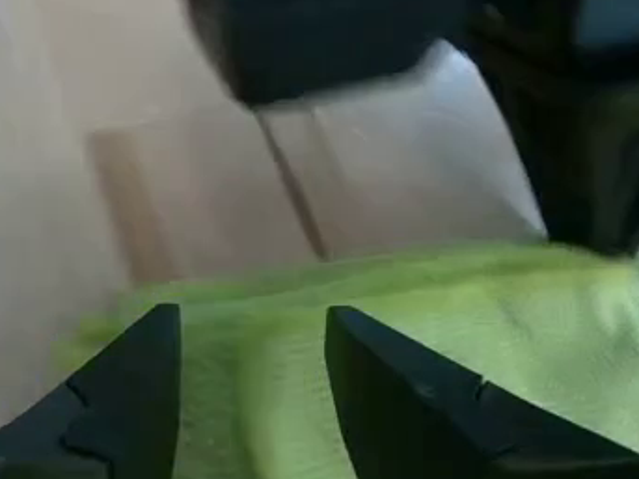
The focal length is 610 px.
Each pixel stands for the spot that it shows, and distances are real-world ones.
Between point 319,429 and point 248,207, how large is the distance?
52mm

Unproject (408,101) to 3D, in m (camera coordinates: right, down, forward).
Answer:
(0.024, -0.038, 0.175)

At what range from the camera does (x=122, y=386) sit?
0.228 ft

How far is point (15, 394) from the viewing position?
0.110 metres

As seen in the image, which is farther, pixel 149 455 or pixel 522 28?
pixel 522 28

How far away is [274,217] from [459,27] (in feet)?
0.224

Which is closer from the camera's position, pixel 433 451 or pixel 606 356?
pixel 433 451

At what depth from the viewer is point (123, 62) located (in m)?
0.144

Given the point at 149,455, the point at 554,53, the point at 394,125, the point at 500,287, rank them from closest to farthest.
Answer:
the point at 149,455
the point at 554,53
the point at 500,287
the point at 394,125

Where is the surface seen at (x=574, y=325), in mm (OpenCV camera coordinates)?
(58, 20, 153)

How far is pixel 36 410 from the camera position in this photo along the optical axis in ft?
0.203

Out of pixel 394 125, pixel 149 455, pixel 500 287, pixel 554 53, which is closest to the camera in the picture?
pixel 149 455

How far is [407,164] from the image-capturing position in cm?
16.7

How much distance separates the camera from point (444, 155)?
6.82 inches

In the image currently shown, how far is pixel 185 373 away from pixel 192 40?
0.281 ft

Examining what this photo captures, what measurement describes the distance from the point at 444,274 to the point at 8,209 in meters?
0.099

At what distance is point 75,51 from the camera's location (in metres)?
0.139

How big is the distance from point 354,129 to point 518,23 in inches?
2.20

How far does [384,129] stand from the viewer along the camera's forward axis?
0.553ft

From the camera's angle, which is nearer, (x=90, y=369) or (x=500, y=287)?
(x=90, y=369)

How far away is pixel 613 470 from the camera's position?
5.0 cm

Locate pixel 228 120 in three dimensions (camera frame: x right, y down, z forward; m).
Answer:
(-0.023, -0.030, 0.150)
